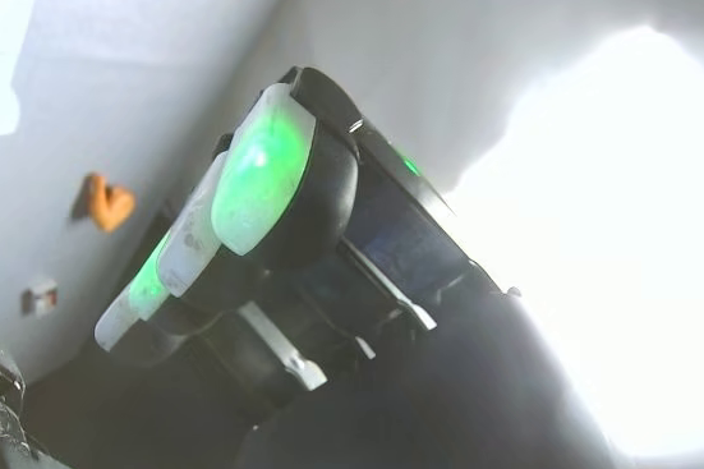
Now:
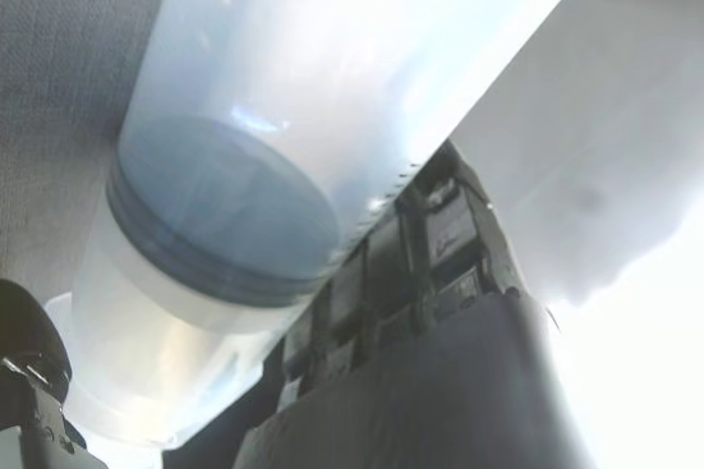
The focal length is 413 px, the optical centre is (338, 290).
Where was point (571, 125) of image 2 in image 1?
[420, 12]
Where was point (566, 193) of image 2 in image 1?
[420, 82]
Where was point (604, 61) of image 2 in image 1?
out of view
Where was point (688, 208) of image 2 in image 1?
[520, 97]
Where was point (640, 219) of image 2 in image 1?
[483, 108]
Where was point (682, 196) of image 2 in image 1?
[515, 85]
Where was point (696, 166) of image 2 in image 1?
[525, 55]
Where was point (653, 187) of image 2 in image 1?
[491, 76]
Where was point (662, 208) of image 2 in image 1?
[499, 97]
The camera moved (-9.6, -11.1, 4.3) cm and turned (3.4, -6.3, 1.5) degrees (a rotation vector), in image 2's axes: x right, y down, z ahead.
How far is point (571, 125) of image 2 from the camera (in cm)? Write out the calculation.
Match in image 1: (420, 12)
Lens distortion: small
Corrected for the turn = (420, 12) rotated by (-3.4, 6.3, -1.5) degrees = (457, 37)
Shift in x = 457 − 571 = -114 px
Pixels from centre = 457 − 338 = 119 px
Depth = (focal length × move right − pixels from centre × move ahead) ÷ shift = (413 × (-9.6) − 119 × 4.3) ÷ (-114) = (-3964.8 − 511.7) ÷ (-114) = -4476.5 ÷ (-114) = 39.3 cm
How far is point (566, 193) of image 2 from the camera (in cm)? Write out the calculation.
Match in image 1: (420, 82)
Lens distortion: small
Corrected for the turn = (420, 82) rotated by (-3.4, 6.3, -1.5) degrees = (460, 104)
Shift in x = 460 − 566 = -106 px
Pixels from centre = 460 − 338 = 122 px
Depth = (focal length × move right − pixels from centre × move ahead) ÷ shift = (413 × (-9.6) − 122 × 4.3) ÷ (-106) = (-3964.8 − 524.6) ÷ (-106) = -4489.4 ÷ (-106) = 42.4 cm
